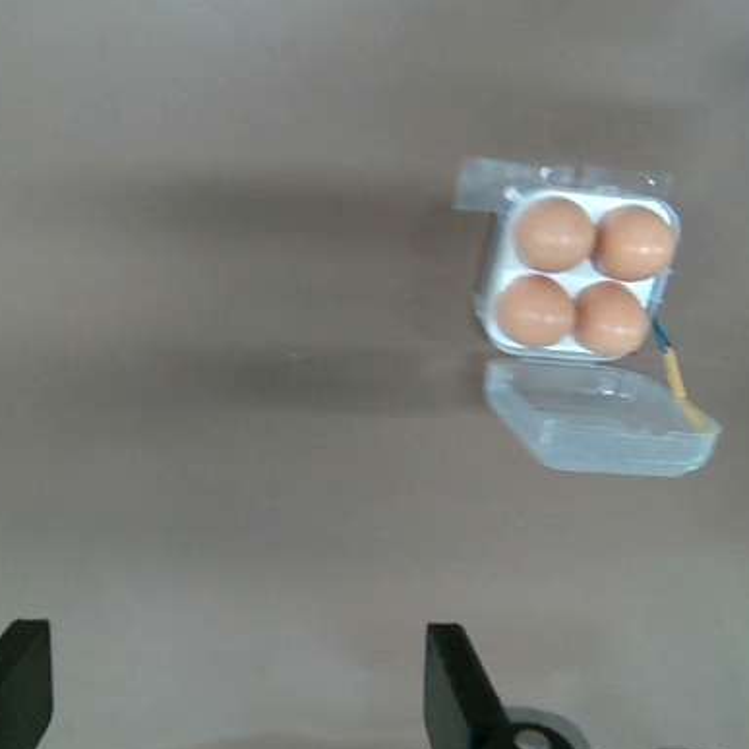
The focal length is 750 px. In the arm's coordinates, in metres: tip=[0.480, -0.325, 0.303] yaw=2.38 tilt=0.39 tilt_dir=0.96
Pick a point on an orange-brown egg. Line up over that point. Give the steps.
Orange-brown egg: pixel (635, 244)
Spot straight below the gripper: (234, 231)
Error right in the picture ≈ 0.218 m
Error up in the picture ≈ 0.002 m
Picture right, in the arm's axes = (cos(yaw), sin(yaw)) = (cos(2.38), sin(2.38)) = (-0.724, 0.690)
Picture up, in the arm's axes = (-sin(yaw), cos(yaw)) = (-0.690, -0.724)
Move = error right × picture right + error up × picture up = 0.218 × (-0.724, 0.690) + 0.002 × (-0.690, -0.724) = (-0.159, 0.149) m
New position = tip + move = (0.480, -0.325) + (-0.159, 0.149) = (0.321, -0.176) m
Length of the move = √((-0.159)² + 0.149²) = 0.218 m
Lined up already (within 0.02 m)? 0.218 ≥ 0.02, so no
